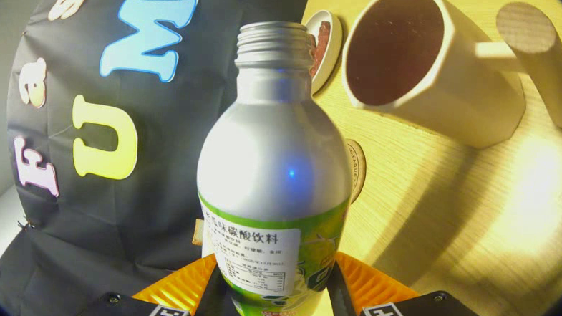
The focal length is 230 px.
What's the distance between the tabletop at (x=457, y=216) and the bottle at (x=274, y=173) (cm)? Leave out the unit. 17.0
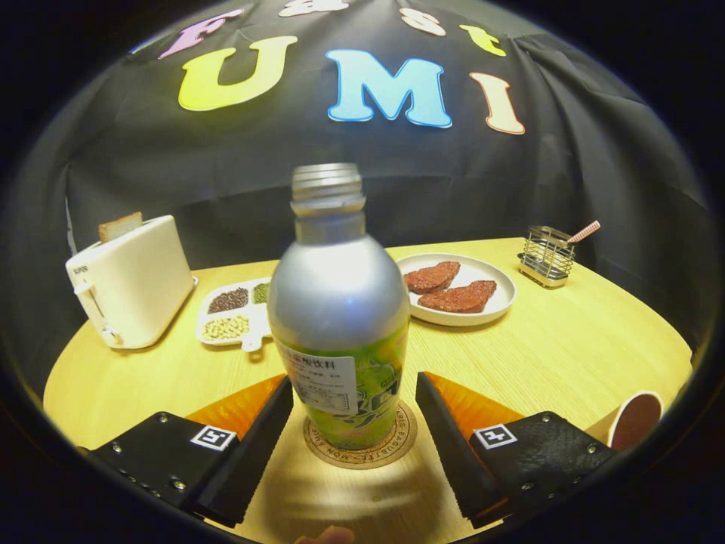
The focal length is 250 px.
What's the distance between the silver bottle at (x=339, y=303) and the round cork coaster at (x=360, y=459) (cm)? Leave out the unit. 13.1
